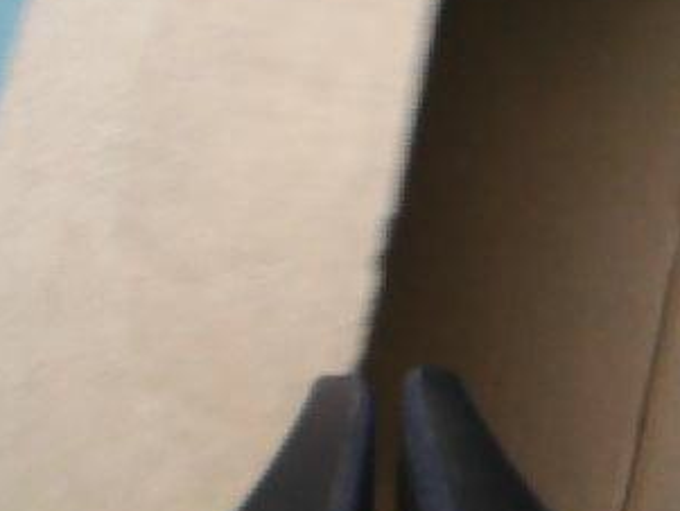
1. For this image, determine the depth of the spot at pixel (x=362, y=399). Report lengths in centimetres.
11 centimetres
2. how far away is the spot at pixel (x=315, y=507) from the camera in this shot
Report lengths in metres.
0.09 metres
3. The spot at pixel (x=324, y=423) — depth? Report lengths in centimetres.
10 centimetres
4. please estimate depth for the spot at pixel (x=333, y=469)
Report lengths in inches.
4 inches
